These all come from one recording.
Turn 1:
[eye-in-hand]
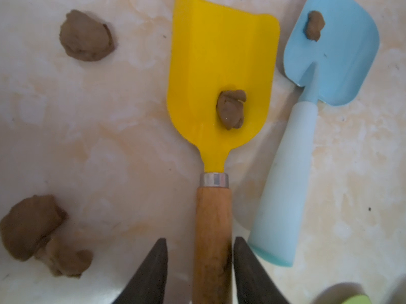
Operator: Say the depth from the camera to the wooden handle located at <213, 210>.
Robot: 9.4 cm.
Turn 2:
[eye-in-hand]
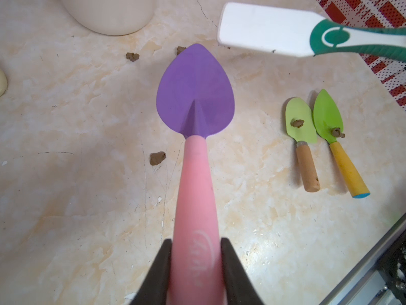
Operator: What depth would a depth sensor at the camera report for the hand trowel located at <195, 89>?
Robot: 15.1 cm.
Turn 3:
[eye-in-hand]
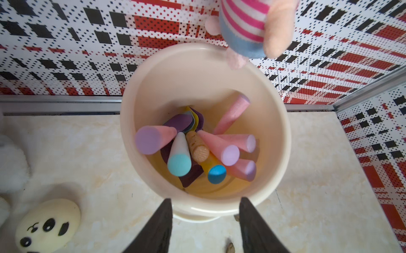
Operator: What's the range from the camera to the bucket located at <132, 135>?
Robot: 14.2 cm.
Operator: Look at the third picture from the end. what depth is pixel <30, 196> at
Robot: 9.5 cm.
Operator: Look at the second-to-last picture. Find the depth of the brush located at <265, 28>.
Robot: 15.4 cm.
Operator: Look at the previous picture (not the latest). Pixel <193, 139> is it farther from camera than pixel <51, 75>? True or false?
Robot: False.
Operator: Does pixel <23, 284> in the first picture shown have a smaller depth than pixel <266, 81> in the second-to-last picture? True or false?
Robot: True.
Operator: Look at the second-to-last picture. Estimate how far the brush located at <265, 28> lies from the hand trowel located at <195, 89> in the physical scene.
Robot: 8.0 cm.
